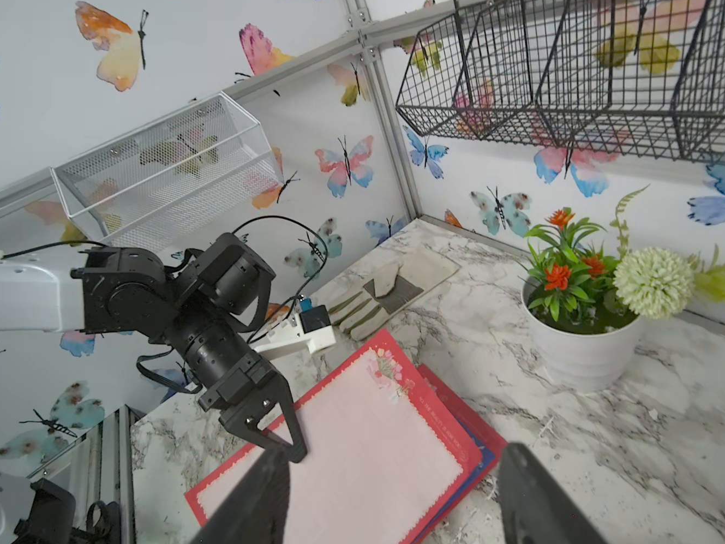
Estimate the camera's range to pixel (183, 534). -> 49cm
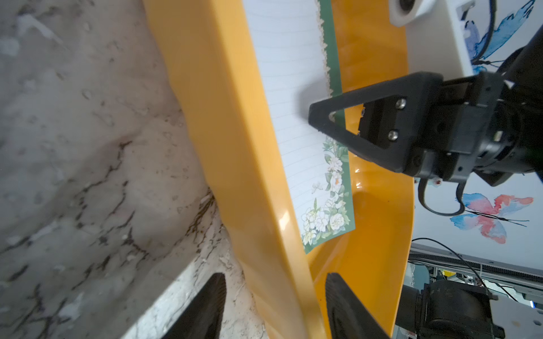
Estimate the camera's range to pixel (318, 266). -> 20cm
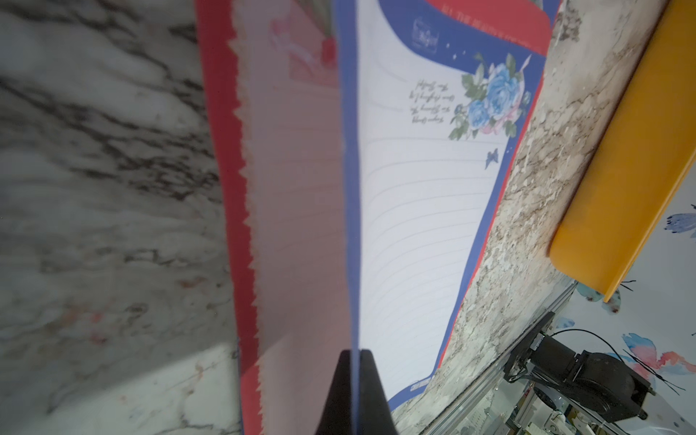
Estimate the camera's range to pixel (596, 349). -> 66cm
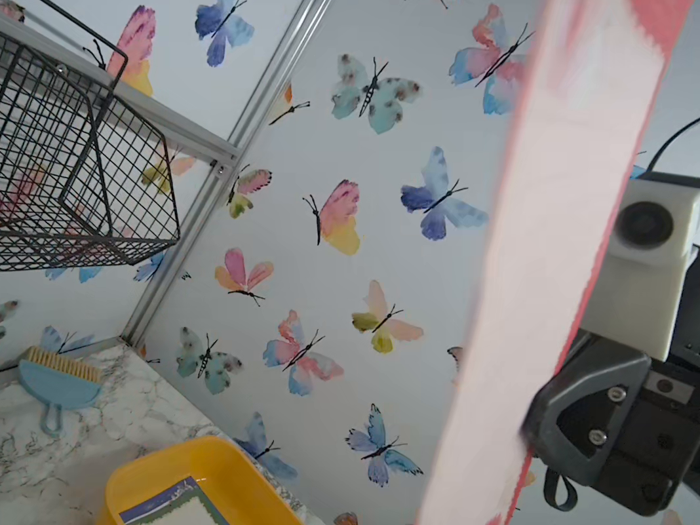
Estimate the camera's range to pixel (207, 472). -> 60cm
